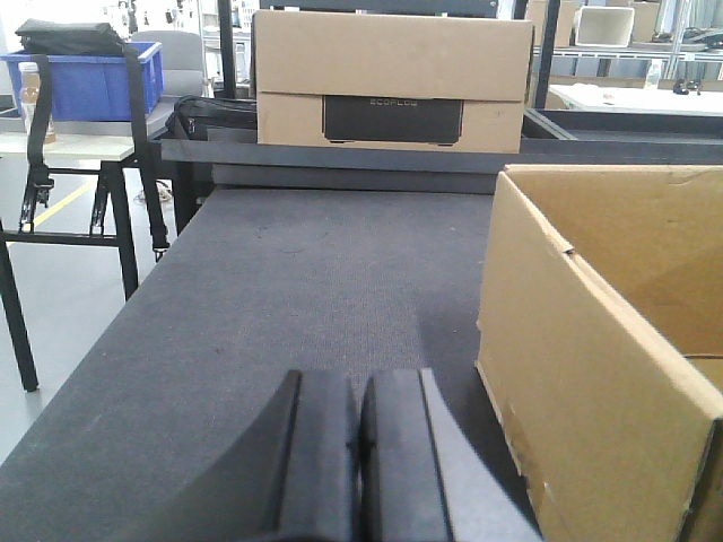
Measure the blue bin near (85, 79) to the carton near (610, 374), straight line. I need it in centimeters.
138.9 cm
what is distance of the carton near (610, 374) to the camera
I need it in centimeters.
26.7 cm
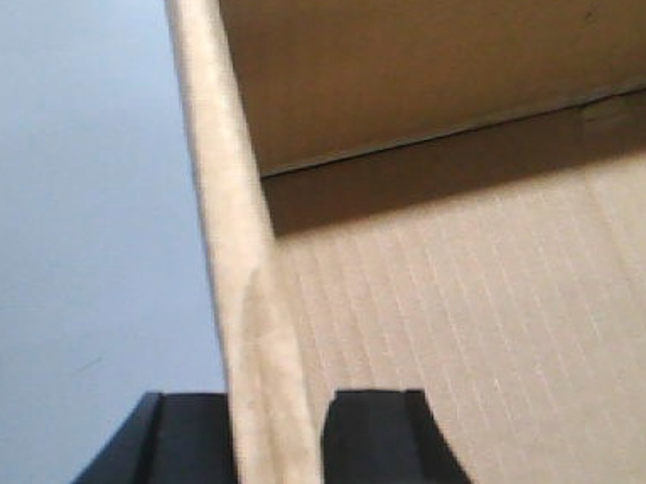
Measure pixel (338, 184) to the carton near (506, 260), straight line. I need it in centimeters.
7.2 cm
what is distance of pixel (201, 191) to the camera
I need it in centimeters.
11.9 cm
